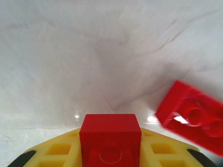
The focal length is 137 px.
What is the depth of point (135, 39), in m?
0.097
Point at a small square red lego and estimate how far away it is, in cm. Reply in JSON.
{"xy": [110, 139], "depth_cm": 7.1}
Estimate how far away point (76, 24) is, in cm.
9.6
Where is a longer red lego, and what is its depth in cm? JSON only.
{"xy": [193, 118], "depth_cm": 8.7}
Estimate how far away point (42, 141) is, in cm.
11.8
